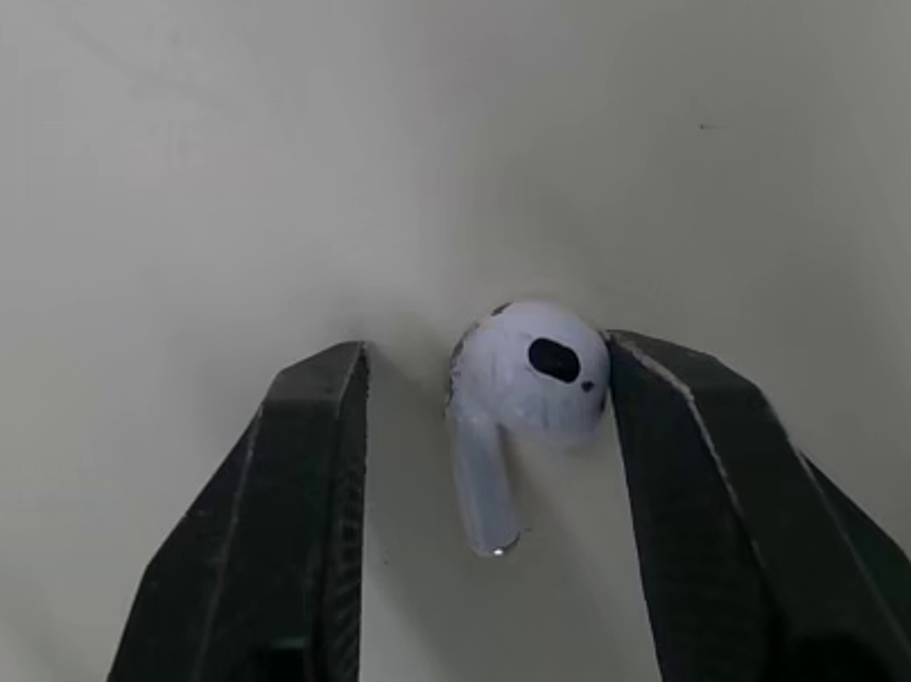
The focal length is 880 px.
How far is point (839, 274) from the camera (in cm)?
9.9
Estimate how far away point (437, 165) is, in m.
0.10
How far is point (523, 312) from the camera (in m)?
0.10
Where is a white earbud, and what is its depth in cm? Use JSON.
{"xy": [521, 391], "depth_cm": 9.9}
